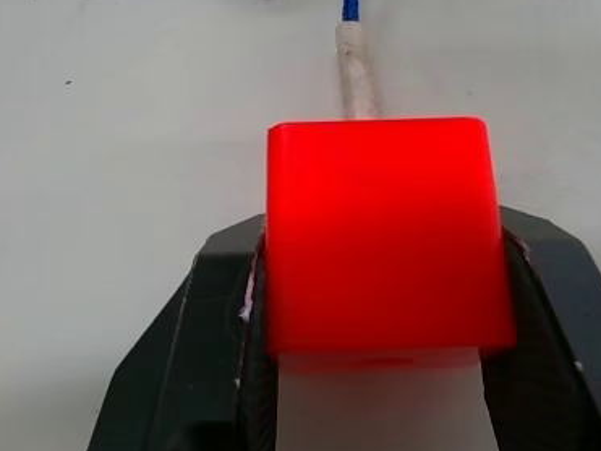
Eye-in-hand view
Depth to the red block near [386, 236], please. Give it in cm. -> About 7.7 centimetres.
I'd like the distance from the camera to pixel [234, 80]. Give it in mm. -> Pixel [234, 80] sits about 112 millimetres away.
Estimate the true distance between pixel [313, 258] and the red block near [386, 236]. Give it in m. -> approx 0.009 metres
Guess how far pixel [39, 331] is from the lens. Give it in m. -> About 0.101 metres.
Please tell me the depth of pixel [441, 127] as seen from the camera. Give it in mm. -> Estimated at 80 millimetres.
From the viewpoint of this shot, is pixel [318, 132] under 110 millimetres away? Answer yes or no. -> yes
